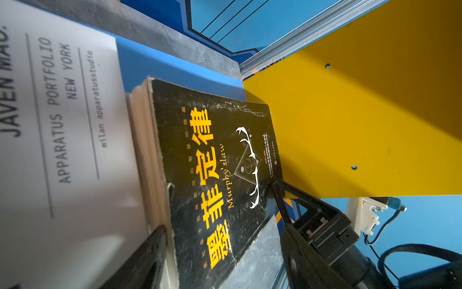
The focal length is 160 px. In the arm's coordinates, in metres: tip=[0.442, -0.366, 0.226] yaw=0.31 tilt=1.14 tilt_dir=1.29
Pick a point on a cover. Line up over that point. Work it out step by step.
Cover: pixel (217, 139)
Where the gripper would land: (197, 233)
Gap right in the image ≈ 0.013 m
Gap up in the image ≈ 0.065 m
Image right, in the arm's axes = (cos(yaw), sin(yaw)) = (cos(0.31), sin(0.31)) = (0.952, 0.305)
Image up, in the arm's axes = (-sin(yaw), cos(yaw)) = (-0.305, 0.952)
Move = gap right × image right + gap up × image up = 0.013 × (0.952, 0.305) + 0.065 × (-0.305, 0.952) = (-0.007, 0.066) m
Target = tip + move = (0.442, -0.366) + (-0.007, 0.066) = (0.435, -0.300) m
Length of the move = √((-0.007)² + 0.066²) = 0.066 m
Already lined up (within 0.02 m)? 0.066 ≥ 0.02, so no
